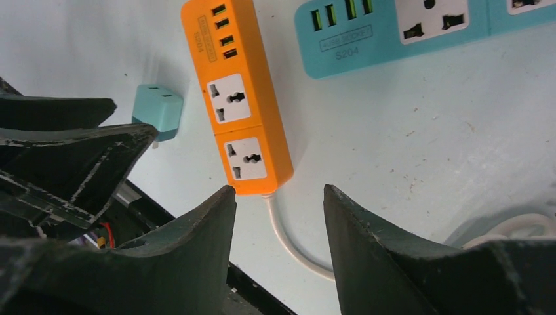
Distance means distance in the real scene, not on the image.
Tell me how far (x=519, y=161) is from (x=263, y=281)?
0.818ft

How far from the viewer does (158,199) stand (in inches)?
13.32

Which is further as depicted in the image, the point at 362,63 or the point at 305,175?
the point at 305,175

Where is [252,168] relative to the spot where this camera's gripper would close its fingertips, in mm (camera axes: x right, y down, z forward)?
(-22, -9, 79)

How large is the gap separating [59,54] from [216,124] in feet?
0.859

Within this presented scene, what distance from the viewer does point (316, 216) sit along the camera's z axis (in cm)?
25.2

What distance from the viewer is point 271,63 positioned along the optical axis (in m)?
0.229

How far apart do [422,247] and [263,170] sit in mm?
164

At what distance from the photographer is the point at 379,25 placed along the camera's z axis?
0.533 ft

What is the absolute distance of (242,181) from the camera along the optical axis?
0.236 meters

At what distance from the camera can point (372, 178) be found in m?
0.221

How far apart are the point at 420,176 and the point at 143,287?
0.199 m

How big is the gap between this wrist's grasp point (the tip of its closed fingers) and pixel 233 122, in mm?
95

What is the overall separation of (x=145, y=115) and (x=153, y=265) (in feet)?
0.811

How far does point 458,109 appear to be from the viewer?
0.183 meters

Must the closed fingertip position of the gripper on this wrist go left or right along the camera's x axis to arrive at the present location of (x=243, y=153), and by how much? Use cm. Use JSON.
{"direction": "left", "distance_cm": 2.9}

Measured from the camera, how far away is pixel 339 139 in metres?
0.223

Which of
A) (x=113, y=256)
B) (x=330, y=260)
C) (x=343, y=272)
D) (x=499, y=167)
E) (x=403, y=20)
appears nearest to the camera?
(x=113, y=256)

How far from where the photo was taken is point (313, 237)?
0.851 ft

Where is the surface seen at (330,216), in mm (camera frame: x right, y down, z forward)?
(22, 25, 124)

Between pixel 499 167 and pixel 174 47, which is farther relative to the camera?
pixel 174 47

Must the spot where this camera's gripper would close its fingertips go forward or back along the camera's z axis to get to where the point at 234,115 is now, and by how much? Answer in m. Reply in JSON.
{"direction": "forward", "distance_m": 0.072}

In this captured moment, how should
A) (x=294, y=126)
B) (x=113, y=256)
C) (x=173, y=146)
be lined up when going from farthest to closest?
(x=173, y=146)
(x=294, y=126)
(x=113, y=256)

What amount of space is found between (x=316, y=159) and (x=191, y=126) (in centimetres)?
13.3

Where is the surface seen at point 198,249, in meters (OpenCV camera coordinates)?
(-0.023, 0.026, 0.080)

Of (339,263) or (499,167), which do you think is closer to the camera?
(339,263)

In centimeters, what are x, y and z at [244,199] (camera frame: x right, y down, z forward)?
(-3.6, 4.1, 28.1)
